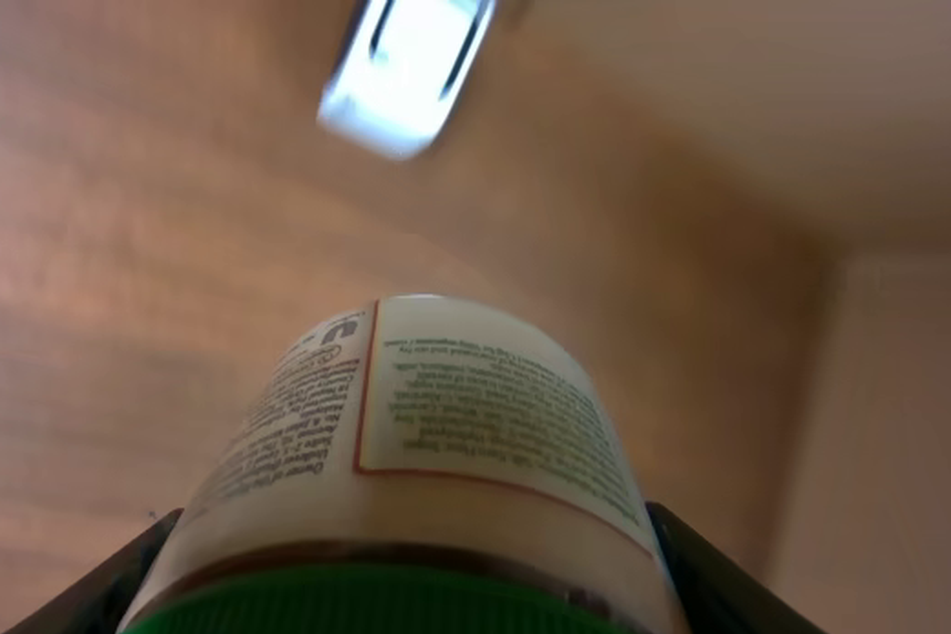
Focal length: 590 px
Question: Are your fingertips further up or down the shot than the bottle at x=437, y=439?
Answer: down

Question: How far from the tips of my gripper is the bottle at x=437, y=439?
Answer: 32 millimeters

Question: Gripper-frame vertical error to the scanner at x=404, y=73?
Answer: 50 millimeters up

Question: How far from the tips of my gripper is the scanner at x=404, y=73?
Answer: 406 millimeters

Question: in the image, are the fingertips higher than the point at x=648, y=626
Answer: yes

